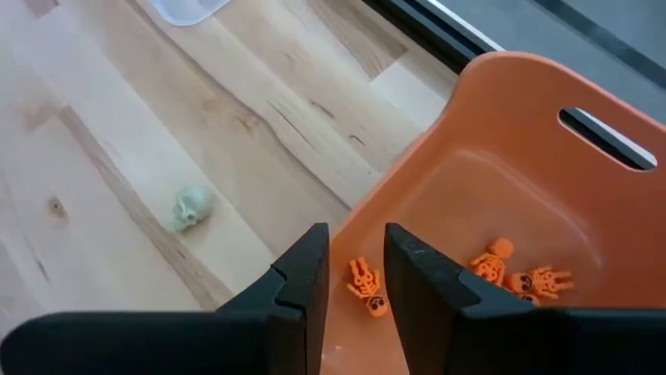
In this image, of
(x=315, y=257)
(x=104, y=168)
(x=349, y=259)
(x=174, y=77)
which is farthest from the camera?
(x=174, y=77)

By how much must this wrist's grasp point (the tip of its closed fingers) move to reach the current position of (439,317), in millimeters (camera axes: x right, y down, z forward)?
(11, 8, -43)

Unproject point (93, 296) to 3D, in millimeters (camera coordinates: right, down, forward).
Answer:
(-152, 71, 215)

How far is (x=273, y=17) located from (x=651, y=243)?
0.287 meters

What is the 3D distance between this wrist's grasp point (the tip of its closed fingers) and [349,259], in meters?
0.098

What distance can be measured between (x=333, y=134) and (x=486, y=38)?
4.98 inches

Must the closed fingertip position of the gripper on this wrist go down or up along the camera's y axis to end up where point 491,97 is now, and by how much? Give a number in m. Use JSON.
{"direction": "up", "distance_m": 0.064}

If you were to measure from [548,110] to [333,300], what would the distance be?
15.5 cm

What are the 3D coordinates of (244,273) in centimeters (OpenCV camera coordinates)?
(-5.5, 5.6, 21.4)

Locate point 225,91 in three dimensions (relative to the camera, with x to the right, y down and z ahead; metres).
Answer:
(-0.080, -0.071, 0.256)

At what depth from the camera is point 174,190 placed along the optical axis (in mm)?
234

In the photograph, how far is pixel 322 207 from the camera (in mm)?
224

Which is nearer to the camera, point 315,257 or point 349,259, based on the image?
point 315,257

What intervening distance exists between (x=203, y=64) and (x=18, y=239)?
0.178 m

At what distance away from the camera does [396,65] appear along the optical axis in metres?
0.253

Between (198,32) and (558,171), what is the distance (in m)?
0.278

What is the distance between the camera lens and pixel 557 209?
0.677 feet

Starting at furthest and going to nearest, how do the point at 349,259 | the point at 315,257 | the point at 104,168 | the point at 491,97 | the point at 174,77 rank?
the point at 174,77
the point at 104,168
the point at 349,259
the point at 491,97
the point at 315,257

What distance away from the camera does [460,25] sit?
0.239 metres

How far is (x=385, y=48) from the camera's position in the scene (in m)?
0.259

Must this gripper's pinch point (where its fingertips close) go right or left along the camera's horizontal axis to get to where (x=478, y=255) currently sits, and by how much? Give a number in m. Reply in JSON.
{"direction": "right", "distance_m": 0.079}

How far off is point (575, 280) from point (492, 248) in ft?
0.167

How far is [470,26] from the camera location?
0.239 m

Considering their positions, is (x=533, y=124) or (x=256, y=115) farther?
(x=256, y=115)

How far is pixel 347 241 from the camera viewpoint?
0.610ft

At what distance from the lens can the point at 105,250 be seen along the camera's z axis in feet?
0.733

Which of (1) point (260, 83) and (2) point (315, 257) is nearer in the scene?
(2) point (315, 257)
